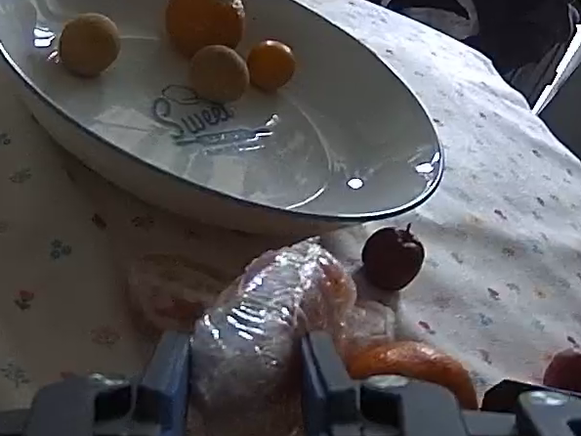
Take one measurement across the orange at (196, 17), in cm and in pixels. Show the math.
Actual span ≈ 3.9 cm
Edge pixels: (165, 25), (243, 7)
Apparent span = √((243 - 165)² + (25 - 7)²) = 80 px
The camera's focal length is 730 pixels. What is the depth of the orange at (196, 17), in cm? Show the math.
Distance = focal length · actual span / apparent span = 730 · 3.9 / 80 = 35.6 cm
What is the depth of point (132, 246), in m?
0.237
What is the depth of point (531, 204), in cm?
39.3
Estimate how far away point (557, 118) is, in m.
1.158
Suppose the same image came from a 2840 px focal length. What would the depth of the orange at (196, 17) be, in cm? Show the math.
Distance = focal length · actual span / apparent span = 2840 · 3.9 / 80 = 138.4 cm
